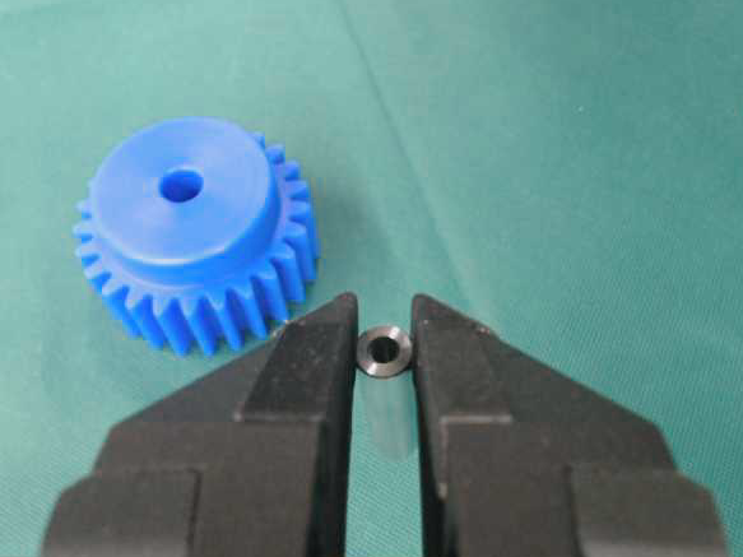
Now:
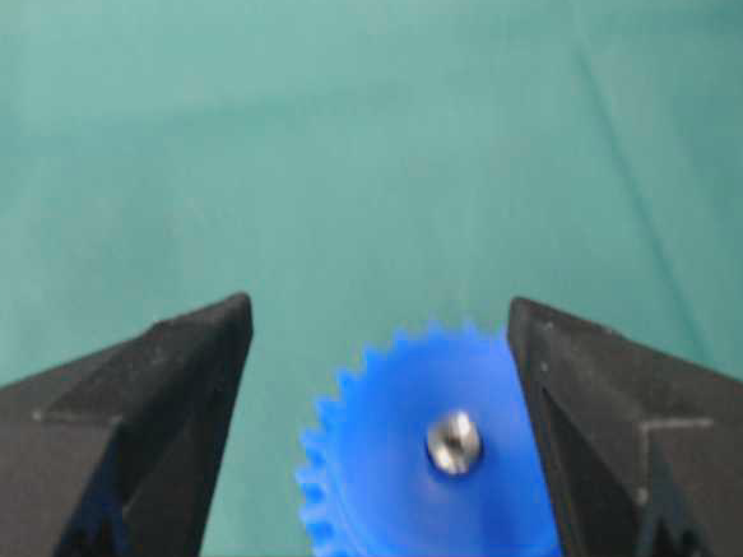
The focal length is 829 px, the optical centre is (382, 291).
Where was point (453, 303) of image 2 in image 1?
hidden
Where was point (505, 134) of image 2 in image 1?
[261, 7]
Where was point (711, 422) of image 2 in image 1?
on the gripper
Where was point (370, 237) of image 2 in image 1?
[152, 87]
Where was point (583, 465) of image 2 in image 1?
on the gripper
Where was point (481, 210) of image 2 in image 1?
[240, 62]
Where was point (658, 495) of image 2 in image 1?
on the gripper
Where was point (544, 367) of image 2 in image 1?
on the gripper
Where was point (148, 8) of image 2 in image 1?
out of view
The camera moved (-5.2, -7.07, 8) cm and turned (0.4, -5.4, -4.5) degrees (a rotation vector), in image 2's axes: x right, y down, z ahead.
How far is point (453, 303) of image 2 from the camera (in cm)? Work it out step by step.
In image 1: hidden, so can't triangulate
Depth ≈ 25.9 cm
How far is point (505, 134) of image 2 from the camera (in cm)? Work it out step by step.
In image 1: (261, 7)
Lens distortion: small
With the camera's turn undone = (261, 7) rotated by (-0.4, 5.4, 4.5) degrees = (362, 10)
Shift in x = 362 - 505 = -143 px
Pixels from centre = 362 - 382 = -20 px
Depth = (focal length × move right - pixels from centre × move ahead) / shift = (829 × (-5.2) - (-20) × 8) / (-143) = (-4310.8 - (-160)) / (-143) = -4150.8 / (-143) = 29.0 cm
